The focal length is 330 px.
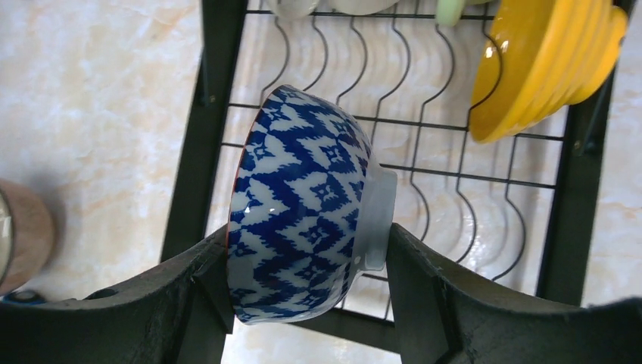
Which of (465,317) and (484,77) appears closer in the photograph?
(465,317)

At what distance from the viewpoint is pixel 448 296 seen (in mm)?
75

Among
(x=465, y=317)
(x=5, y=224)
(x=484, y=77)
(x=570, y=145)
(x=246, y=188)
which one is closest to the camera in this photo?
(x=465, y=317)

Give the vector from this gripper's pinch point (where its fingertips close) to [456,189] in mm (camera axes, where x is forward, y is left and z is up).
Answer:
(124, -117, 16)

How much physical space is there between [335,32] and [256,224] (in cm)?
25.8

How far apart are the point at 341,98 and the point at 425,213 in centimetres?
12.8

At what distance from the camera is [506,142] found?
0.267 meters

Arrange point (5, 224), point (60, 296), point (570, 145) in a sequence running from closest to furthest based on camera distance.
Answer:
1. point (570, 145)
2. point (5, 224)
3. point (60, 296)

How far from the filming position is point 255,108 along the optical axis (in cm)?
32.5

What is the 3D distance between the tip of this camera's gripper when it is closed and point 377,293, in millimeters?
165

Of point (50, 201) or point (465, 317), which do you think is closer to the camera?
point (465, 317)

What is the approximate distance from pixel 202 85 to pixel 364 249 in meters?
0.201

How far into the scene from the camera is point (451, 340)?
2.84 inches

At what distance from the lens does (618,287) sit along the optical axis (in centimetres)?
24.3

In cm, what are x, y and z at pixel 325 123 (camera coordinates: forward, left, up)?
(12.7, -0.2, 2.3)

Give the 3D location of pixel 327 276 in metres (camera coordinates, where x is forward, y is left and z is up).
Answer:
(0.120, -0.002, -0.034)

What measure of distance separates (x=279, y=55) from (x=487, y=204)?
0.235 metres

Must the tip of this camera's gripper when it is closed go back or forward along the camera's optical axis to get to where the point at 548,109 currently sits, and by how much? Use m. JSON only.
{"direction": "forward", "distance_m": 0.031}

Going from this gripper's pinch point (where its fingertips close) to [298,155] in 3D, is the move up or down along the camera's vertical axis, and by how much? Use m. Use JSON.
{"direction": "up", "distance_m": 0.031}

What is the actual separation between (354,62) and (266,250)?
240mm

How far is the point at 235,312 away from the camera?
4.88 inches

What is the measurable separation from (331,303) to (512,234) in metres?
0.197

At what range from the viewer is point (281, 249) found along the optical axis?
11.1 centimetres

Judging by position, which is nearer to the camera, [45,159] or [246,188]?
[246,188]

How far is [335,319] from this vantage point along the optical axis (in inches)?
10.37

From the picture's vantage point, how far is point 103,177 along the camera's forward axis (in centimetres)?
36.5

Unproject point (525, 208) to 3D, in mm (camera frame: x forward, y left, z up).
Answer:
(260, -164, -19)
